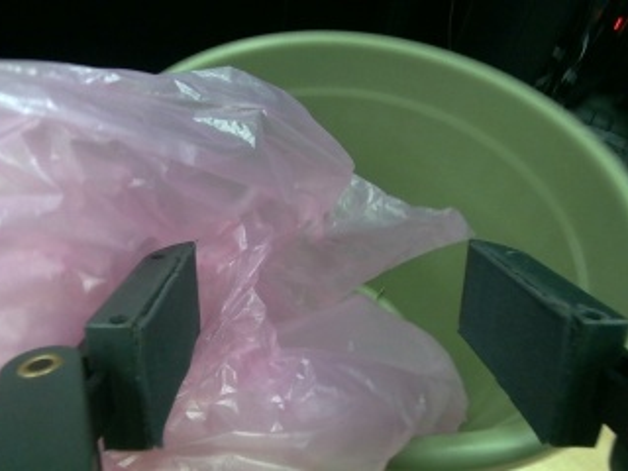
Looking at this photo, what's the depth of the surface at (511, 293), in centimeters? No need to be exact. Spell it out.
Eight centimetres.
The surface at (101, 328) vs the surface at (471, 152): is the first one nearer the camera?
Yes.
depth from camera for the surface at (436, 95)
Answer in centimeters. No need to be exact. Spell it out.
Twenty-six centimetres.
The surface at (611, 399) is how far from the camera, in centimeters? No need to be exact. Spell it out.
Seven centimetres.
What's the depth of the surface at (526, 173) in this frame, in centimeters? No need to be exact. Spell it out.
Twenty-three centimetres.
